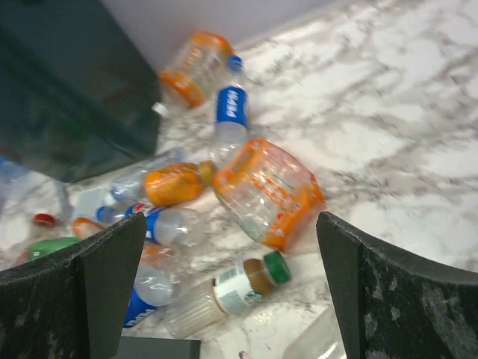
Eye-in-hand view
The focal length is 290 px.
<question>Split the photo with one vertical cut so the small orange bottle located at (176,183) and the green cap located at (276,265) land in different parts: is the small orange bottle located at (176,183) in the right or left part?
Options: left | right</question>
<answer>left</answer>
<question>If a scanner moves across this frame left to right, which of the small orange bottle located at (176,183) or the green cap located at (276,265) gets scanned earlier?
Options: the green cap | the small orange bottle</question>
<answer>the small orange bottle</answer>
